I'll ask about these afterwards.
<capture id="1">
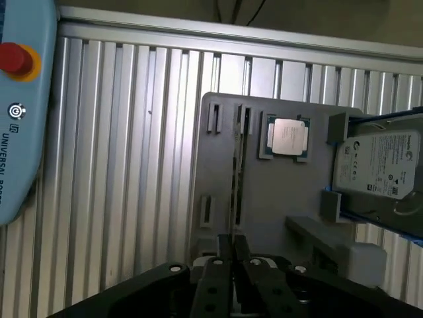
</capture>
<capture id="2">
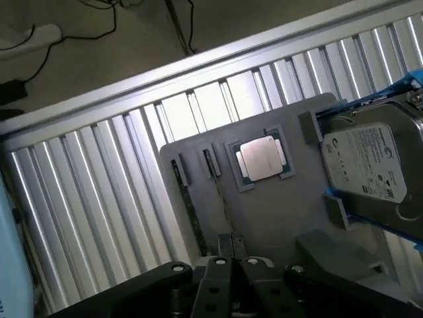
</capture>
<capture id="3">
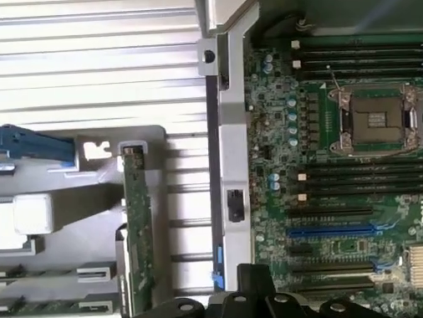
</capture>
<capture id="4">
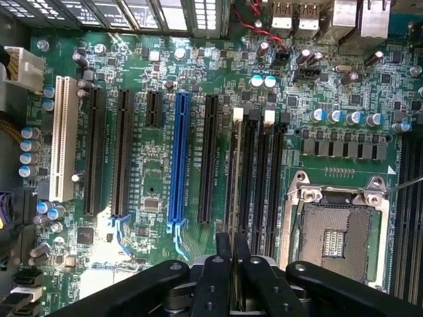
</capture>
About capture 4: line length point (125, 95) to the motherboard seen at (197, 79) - 0.053m
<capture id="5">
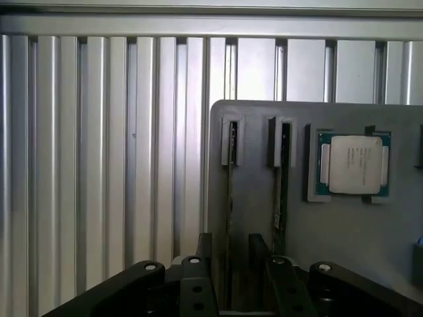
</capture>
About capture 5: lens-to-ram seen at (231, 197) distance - 0.201m
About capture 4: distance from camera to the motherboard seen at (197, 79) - 0.188m
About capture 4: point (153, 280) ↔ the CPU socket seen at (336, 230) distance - 0.149m
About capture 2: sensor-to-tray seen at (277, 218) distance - 0.294m
